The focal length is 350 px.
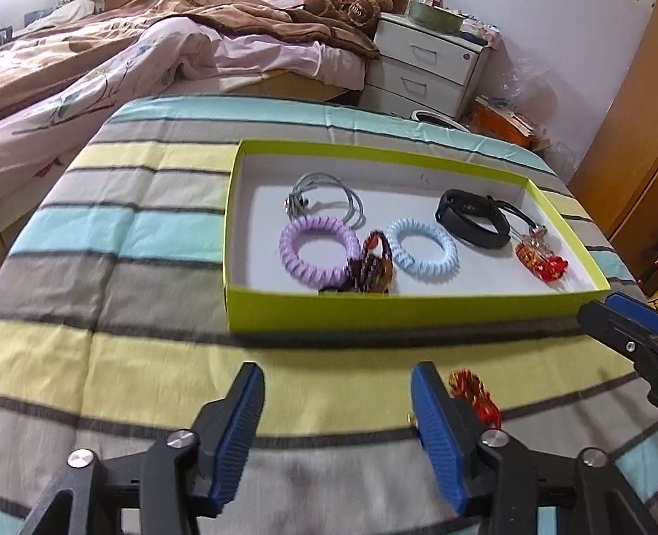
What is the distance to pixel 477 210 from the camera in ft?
0.943

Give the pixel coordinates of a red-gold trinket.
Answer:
(474, 393)

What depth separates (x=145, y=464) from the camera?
63 mm

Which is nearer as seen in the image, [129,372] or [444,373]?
[129,372]

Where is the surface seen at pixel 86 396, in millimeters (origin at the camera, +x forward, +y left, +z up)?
(132, 117, -60)

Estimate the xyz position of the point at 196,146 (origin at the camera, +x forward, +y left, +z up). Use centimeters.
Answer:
(29.6, 12.1, 11.1)

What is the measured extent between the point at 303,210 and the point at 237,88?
0.712m

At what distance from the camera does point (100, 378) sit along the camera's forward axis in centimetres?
13.9

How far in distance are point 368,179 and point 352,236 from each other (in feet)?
0.279

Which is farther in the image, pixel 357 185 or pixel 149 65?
pixel 149 65

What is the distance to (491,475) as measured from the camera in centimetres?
6.5

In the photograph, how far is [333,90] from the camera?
1160 mm

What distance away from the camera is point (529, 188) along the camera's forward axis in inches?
12.23

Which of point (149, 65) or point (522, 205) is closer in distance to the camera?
point (522, 205)

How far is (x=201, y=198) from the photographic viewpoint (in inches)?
9.61

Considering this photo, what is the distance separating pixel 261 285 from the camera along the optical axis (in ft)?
0.652

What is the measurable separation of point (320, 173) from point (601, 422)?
27.2cm

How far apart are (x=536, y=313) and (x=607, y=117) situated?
1591 mm
